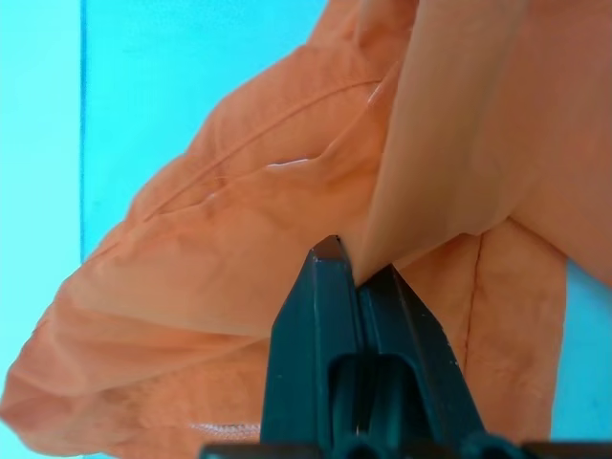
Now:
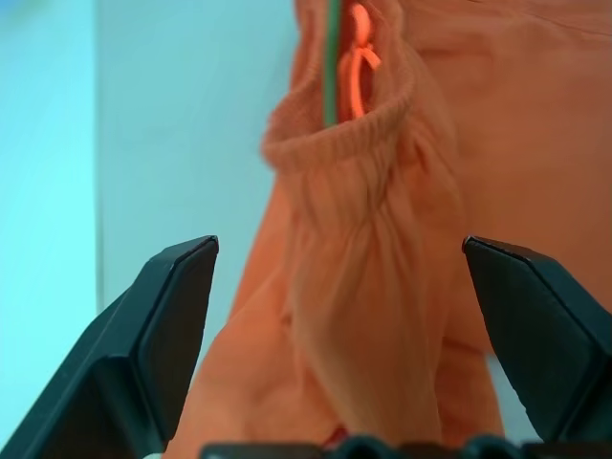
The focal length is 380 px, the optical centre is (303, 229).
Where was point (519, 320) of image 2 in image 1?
on the gripper
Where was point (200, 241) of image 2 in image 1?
on the gripper
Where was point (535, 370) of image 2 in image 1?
on the gripper
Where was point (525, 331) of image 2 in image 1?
on the gripper
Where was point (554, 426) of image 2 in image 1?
on the gripper
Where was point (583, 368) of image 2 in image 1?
on the gripper
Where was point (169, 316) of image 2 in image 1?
on the gripper
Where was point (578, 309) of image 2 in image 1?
on the gripper
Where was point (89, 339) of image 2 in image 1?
on the gripper
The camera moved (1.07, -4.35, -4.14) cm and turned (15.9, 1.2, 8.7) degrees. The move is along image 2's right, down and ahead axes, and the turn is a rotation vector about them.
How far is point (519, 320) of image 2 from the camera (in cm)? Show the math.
In image 1: it moves with the camera, so can't triangulate
Depth: about 8.1 cm
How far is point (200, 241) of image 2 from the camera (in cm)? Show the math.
In image 1: it moves with the camera, so can't triangulate
Depth: about 9.6 cm
